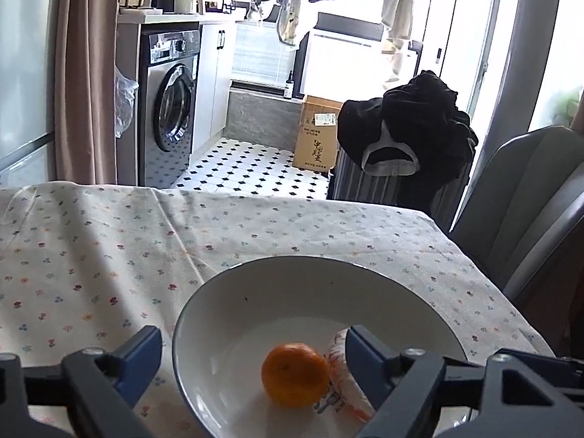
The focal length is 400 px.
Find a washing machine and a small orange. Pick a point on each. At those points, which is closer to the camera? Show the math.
Washing machine: pixel (169, 54), depth ≈ 159.0 cm
Small orange: pixel (294, 375), depth ≈ 23.0 cm
Compare the depths: 23.0 < 159.0
Closer: small orange
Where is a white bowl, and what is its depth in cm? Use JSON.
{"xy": [261, 304], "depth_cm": 30.5}
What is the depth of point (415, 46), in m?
2.205
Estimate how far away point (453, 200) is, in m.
1.126
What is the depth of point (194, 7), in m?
1.726
